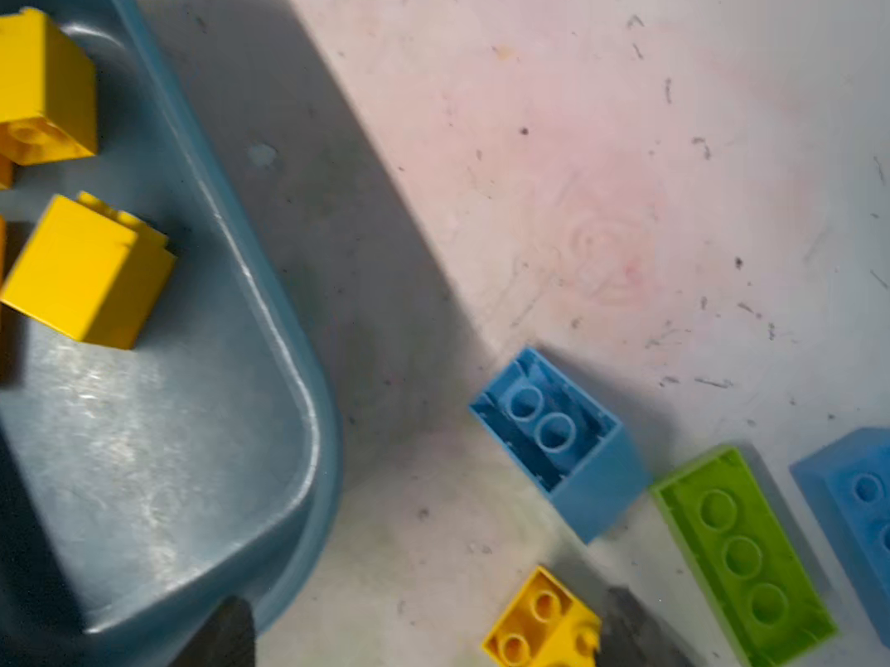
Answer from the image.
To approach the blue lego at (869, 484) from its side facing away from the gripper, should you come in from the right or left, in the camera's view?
Right
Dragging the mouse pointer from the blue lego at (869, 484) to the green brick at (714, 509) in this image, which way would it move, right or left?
Left
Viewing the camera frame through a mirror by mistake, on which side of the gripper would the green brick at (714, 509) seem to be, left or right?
Left
